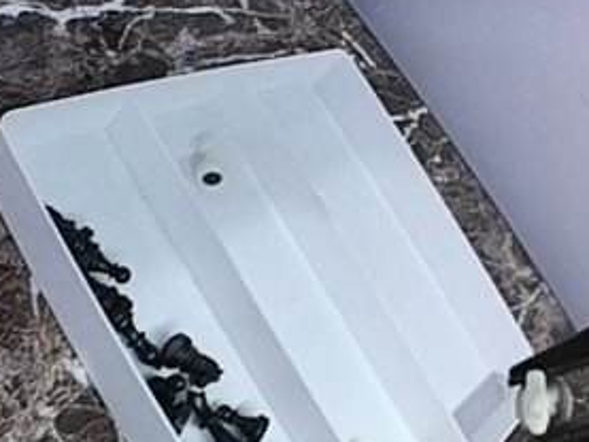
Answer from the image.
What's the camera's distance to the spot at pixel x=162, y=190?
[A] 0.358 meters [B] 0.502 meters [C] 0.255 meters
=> A
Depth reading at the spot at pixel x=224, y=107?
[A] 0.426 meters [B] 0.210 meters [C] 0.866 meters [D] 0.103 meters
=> A
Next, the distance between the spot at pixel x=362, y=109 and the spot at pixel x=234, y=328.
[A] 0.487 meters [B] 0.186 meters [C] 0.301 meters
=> B
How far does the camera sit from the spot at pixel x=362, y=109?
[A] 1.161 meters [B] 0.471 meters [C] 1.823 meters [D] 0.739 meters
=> B
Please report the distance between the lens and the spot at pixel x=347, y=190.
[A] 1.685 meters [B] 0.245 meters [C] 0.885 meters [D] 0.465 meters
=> D
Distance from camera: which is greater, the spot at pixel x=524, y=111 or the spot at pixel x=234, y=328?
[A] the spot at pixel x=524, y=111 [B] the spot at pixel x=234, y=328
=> A
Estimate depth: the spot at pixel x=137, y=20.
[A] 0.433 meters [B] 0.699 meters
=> A
